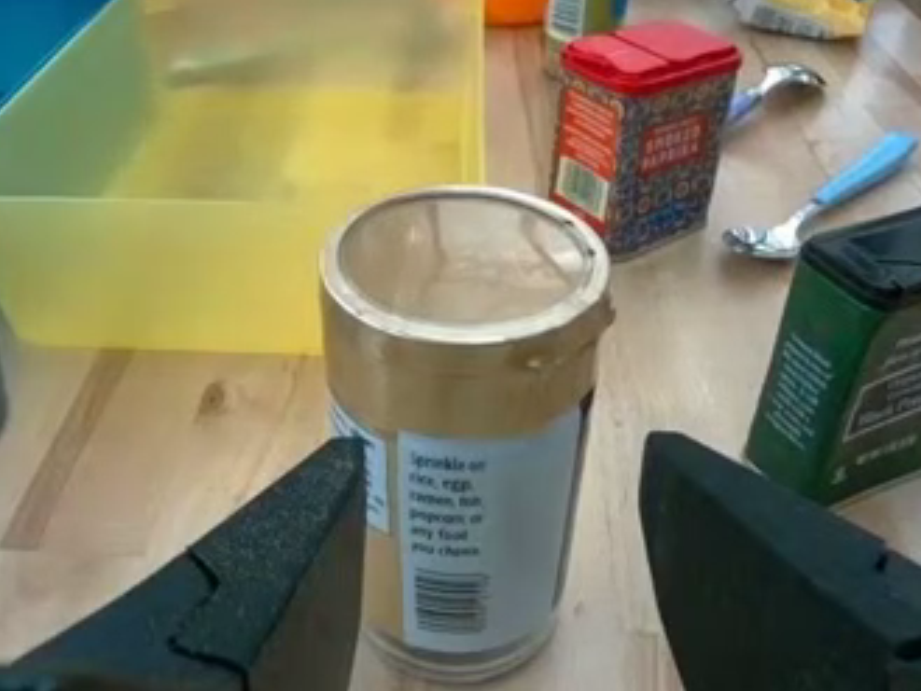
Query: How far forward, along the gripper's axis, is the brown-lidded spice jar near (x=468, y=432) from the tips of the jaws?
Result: 6.0 centimetres
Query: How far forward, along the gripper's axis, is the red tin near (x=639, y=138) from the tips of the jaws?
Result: 25.7 centimetres
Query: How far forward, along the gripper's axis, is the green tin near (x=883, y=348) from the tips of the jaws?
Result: 12.3 centimetres
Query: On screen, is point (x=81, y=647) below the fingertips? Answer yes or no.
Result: yes
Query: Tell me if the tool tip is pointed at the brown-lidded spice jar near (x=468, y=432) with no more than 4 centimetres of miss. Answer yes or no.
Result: yes
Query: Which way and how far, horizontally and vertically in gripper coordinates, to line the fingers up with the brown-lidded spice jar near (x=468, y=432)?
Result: left: 0.1 centimetres; down: 2.5 centimetres
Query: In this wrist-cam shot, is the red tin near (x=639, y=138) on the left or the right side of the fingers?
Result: right
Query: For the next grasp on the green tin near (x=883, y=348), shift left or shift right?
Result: right
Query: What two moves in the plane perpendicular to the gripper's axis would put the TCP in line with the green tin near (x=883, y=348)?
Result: right: 11.0 centimetres; down: 3.4 centimetres
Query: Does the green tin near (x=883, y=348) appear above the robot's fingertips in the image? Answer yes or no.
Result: yes
